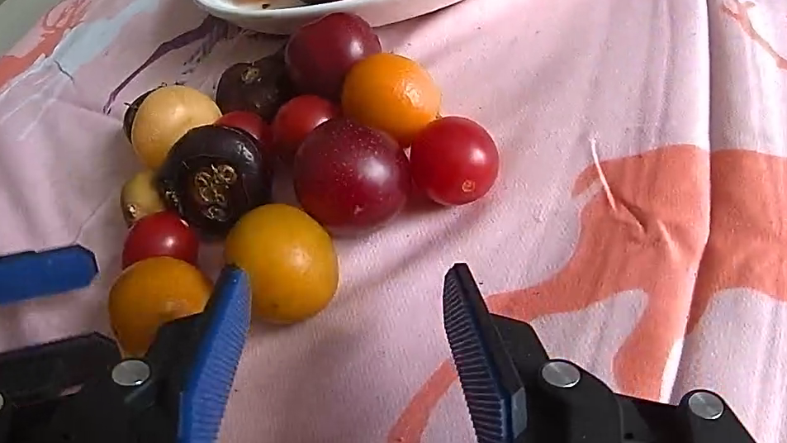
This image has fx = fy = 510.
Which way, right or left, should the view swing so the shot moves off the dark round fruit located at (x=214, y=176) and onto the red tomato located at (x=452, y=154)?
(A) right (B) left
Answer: A
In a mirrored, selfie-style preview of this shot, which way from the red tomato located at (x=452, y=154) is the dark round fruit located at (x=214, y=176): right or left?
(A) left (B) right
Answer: B
